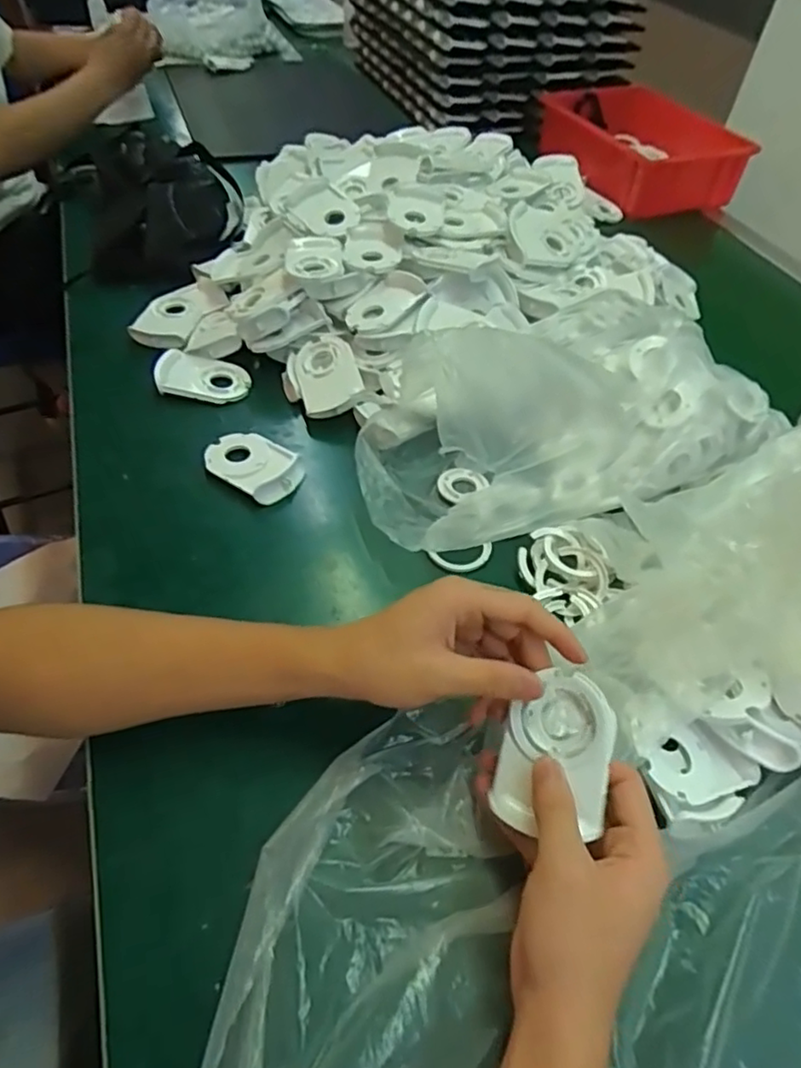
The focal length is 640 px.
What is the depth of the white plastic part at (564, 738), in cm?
34.0
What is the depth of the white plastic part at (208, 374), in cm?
60.9
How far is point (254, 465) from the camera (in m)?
0.531
